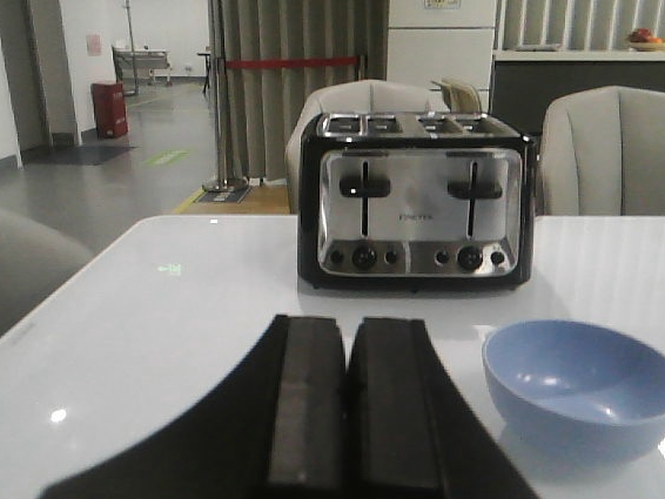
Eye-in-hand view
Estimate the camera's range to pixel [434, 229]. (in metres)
roughly 0.626m
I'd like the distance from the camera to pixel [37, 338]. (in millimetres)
roughly 572mm
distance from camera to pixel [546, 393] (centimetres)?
roughly 45.8cm
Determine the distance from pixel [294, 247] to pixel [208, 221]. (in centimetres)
roughly 18.8cm
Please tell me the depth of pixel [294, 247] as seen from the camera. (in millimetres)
roughly 809mm
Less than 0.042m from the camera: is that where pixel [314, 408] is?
no
